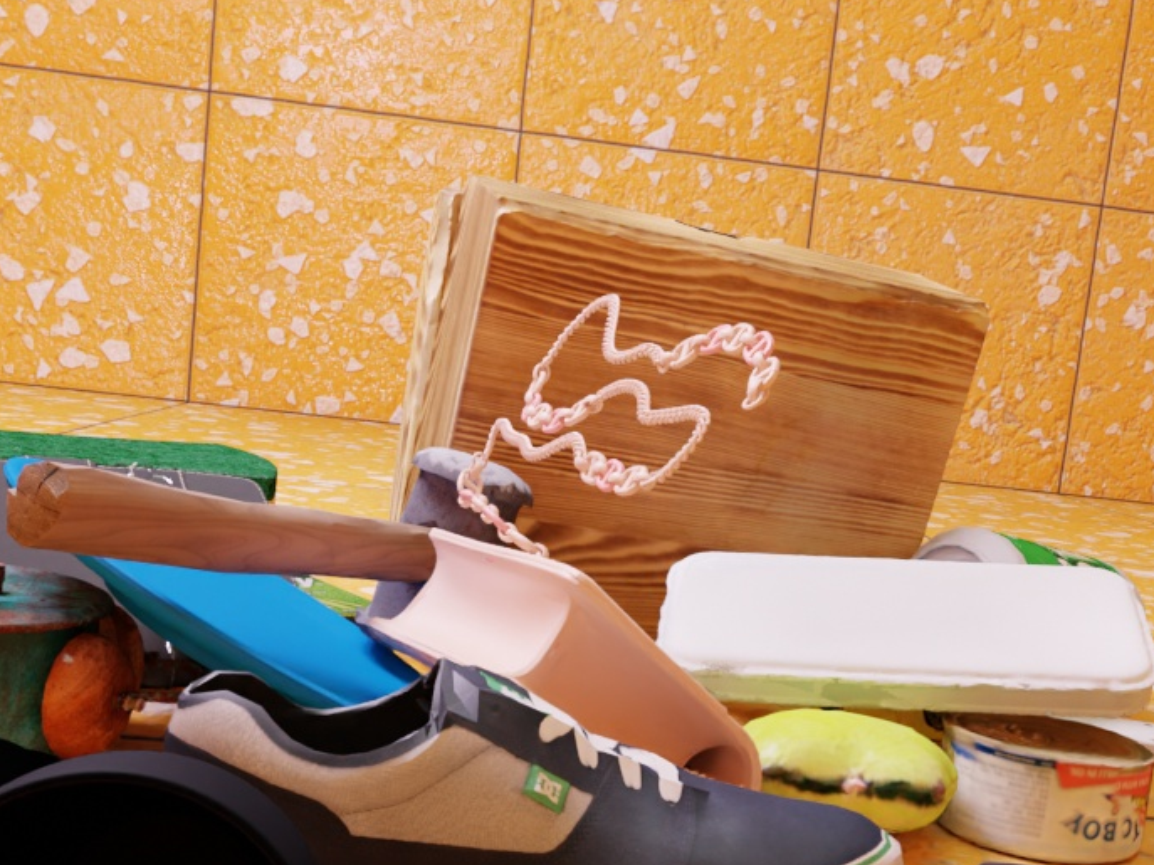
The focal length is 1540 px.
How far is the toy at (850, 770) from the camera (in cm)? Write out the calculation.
Opposite edges: (744, 729), (953, 796)
Physical size ≈ 8.8 cm
Apparent size = √((953 - 744)² + (796 - 729)²) = 219 px
Distance = focal length × physical size / apparent size = 1540 × 8.8 / 219 = 61.9 cm
